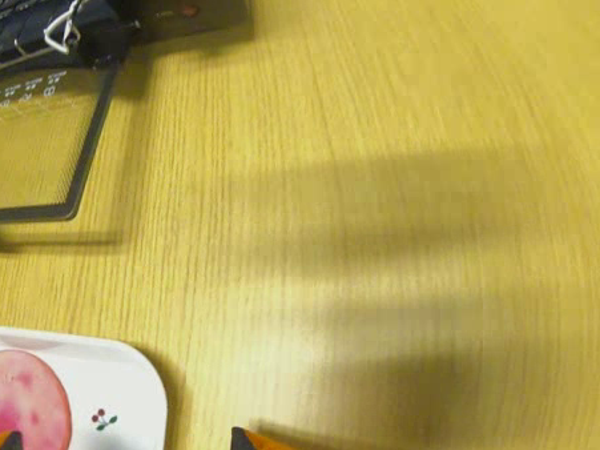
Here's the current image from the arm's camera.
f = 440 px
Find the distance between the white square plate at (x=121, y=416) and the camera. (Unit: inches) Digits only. 6.4
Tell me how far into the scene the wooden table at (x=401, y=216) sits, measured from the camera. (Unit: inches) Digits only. 7.5
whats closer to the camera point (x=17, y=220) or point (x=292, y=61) point (x=17, y=220)
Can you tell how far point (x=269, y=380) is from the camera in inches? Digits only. 6.7
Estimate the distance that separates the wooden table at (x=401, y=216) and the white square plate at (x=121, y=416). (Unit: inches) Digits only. 6.3
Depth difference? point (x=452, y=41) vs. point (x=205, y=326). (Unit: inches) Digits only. 1.4
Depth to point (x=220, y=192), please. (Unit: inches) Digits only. 8.1
